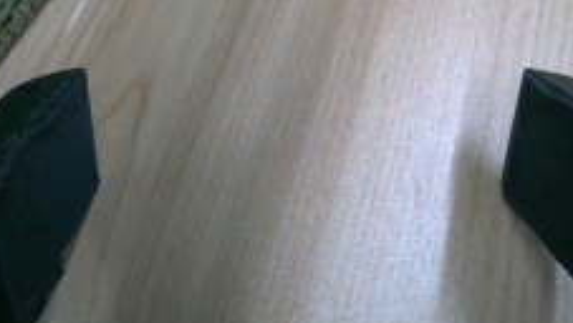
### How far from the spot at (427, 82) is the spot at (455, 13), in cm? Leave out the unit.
2.4

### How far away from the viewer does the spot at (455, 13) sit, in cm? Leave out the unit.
14.9

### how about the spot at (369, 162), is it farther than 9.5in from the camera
No.

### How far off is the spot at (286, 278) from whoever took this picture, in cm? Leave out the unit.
12.2

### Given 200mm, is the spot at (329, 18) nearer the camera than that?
Yes.

